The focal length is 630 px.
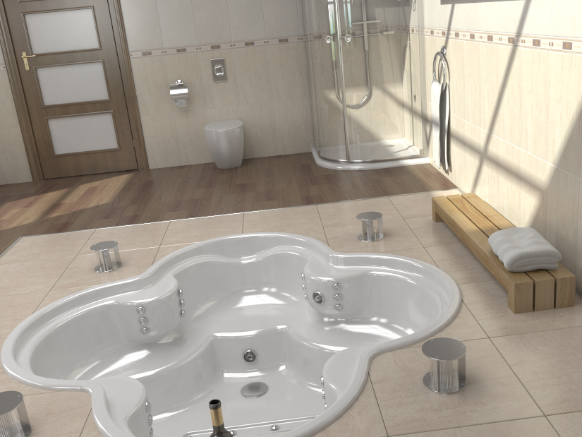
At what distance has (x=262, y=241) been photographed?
3.79 meters

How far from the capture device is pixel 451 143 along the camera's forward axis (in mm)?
4406

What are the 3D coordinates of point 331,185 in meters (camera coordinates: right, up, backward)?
(0.31, 0.25, -4.74)

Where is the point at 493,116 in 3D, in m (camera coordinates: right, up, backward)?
(1.15, 0.58, -3.51)

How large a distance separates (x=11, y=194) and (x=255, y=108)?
225 cm

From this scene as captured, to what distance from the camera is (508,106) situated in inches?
129

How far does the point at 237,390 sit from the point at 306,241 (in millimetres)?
908

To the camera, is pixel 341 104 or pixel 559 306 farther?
pixel 341 104

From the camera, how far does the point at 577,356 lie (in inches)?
87.9

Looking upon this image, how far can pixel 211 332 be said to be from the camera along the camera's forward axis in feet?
11.6

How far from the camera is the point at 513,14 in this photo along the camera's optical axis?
307cm

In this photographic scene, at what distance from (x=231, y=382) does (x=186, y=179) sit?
2.32 meters

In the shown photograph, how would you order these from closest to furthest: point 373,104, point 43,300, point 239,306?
1. point 43,300
2. point 239,306
3. point 373,104

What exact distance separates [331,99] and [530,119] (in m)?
2.26

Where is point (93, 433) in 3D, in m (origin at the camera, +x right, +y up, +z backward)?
(-0.66, -0.72, -2.12)

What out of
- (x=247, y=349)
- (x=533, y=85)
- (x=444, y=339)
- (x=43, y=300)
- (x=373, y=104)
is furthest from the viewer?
(x=373, y=104)

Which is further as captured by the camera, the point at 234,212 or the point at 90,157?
the point at 90,157

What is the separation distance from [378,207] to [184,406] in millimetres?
1741

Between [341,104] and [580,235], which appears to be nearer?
[580,235]

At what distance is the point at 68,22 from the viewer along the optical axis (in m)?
5.50

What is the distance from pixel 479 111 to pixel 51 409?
111 inches

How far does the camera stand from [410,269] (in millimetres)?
3172

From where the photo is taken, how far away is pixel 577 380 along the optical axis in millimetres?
2093
